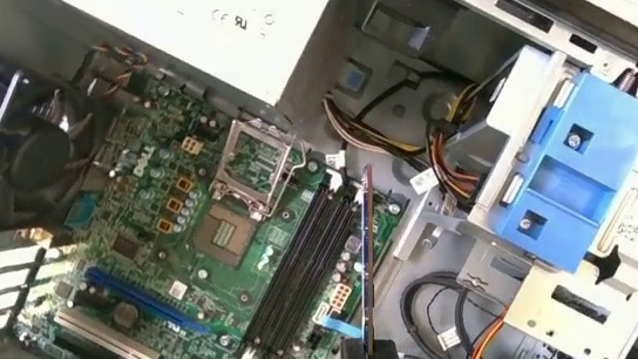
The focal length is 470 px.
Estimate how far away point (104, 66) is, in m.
0.311
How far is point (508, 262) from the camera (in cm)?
32.0
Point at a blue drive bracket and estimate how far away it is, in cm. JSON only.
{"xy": [584, 146], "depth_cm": 20.8}
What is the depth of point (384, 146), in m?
0.358
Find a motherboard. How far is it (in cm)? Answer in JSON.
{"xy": [201, 278], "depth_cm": 37.2}
